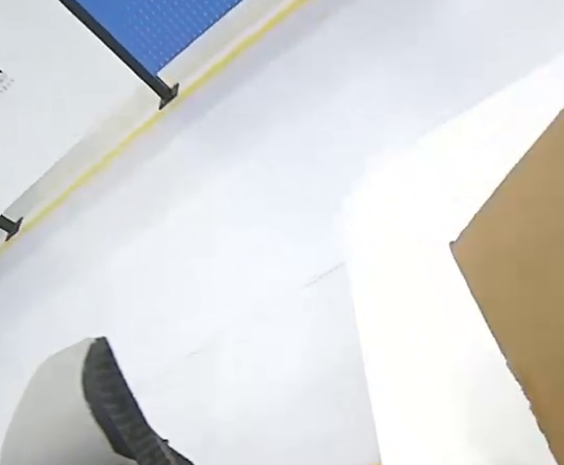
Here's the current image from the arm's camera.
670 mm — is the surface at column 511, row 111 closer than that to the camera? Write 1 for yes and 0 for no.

1

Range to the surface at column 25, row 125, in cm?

It's 302.9 cm away.

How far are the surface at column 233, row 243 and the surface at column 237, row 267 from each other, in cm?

The distance is about 11.6 cm.

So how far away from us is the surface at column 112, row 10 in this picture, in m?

It's about 2.721 m away.

